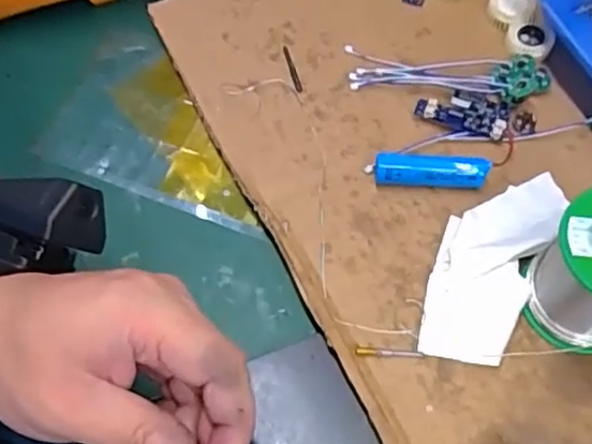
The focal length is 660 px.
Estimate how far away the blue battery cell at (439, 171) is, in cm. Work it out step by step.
Opposite edges: (371, 168), (488, 174)
Physical size ≈ 7.3 cm
Apparent size = √((488 - 371)² + (174 - 168)²) = 117 px
Distance = focal length × physical size / apparent size = 660 × 7.3 / 117 = 41.2 cm
